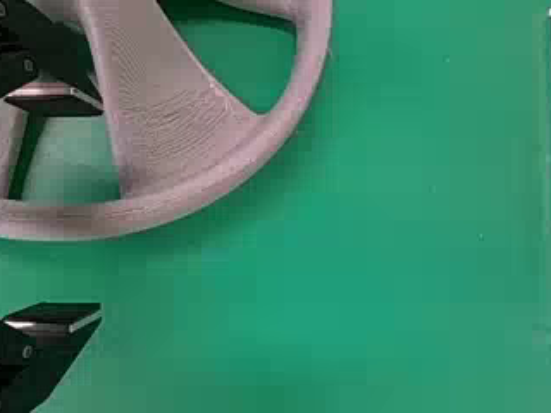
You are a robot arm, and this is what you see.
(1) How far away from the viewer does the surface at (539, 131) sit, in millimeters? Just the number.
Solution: 373
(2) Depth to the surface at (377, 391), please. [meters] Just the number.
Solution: 0.276
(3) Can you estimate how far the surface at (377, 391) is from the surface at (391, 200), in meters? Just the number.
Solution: 0.145
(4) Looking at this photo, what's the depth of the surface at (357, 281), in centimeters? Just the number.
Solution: 27.8
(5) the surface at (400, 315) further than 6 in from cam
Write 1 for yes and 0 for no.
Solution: 1
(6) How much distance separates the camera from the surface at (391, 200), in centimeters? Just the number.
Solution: 29.7
